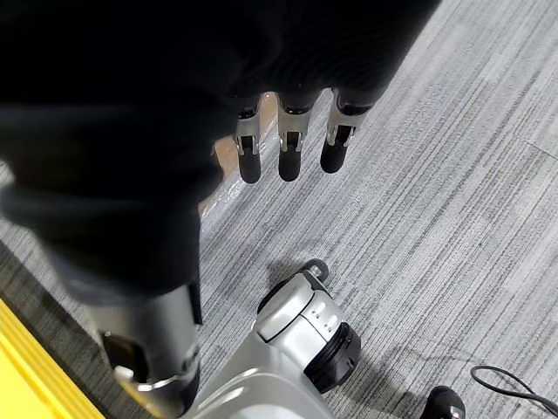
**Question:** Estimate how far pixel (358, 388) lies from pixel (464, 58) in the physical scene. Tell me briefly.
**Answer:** Looks like 0.776 meters.

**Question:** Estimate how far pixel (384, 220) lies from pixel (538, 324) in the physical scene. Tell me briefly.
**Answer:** Looks like 0.383 meters.

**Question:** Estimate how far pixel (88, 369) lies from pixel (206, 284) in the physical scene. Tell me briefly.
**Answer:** Looks like 0.318 meters.

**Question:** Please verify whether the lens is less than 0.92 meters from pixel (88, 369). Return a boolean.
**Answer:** True

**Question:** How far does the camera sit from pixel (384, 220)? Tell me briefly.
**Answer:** It's roughly 0.582 meters from the lens.

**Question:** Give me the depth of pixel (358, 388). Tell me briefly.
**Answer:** Close to 0.553 meters.

